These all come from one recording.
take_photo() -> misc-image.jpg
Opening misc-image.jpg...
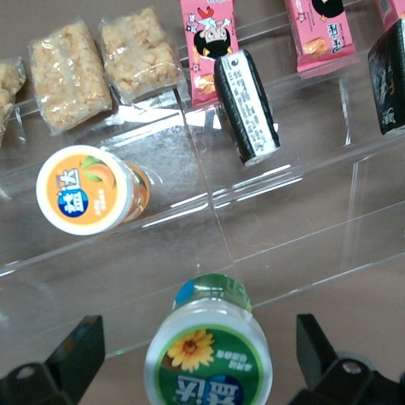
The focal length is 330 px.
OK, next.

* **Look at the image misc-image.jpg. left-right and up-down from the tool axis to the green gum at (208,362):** Right: 0.3 centimeters and down: 1.0 centimeters
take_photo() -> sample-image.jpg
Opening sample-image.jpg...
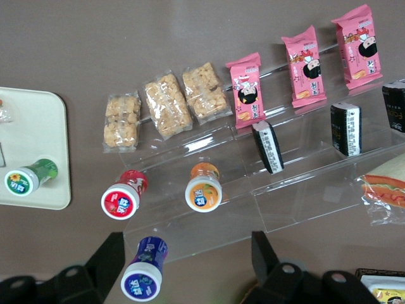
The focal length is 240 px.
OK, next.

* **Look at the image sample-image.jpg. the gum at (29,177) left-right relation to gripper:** Left
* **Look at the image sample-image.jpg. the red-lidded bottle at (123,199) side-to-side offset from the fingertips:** Left: 11.5 centimeters
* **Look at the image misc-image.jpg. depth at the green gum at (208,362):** 13.6 centimeters
